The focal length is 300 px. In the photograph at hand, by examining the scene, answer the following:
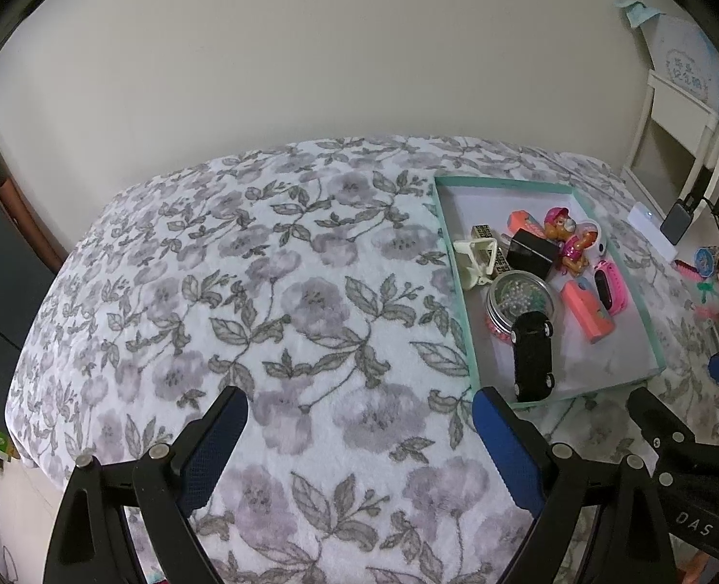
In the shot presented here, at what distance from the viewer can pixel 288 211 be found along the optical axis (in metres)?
0.394

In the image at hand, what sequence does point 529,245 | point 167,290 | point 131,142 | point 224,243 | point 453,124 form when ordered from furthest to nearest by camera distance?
point 131,142 > point 453,124 > point 224,243 > point 167,290 > point 529,245

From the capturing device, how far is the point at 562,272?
280 millimetres

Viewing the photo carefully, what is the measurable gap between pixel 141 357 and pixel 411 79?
0.600 metres

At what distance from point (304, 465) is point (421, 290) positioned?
19.6 cm

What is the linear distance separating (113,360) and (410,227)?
417 mm

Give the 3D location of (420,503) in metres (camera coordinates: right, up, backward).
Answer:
(0.046, -0.156, -0.176)

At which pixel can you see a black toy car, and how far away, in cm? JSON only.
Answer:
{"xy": [533, 358], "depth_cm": 19.7}

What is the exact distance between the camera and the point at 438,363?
246 millimetres

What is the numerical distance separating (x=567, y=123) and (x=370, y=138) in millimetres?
415

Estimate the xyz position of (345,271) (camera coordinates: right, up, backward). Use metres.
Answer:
(-0.015, 0.022, -0.317)

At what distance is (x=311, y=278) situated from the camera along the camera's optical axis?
317mm

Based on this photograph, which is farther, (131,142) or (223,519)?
(131,142)

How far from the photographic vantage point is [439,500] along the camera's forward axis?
176 mm

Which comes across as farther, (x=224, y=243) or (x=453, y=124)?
(x=453, y=124)

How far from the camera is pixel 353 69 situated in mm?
429

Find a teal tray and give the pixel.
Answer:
(463, 286)

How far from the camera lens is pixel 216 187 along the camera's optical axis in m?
0.476

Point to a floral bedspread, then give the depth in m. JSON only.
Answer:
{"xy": [263, 291], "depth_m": 0.314}

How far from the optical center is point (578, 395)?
19.6 centimetres
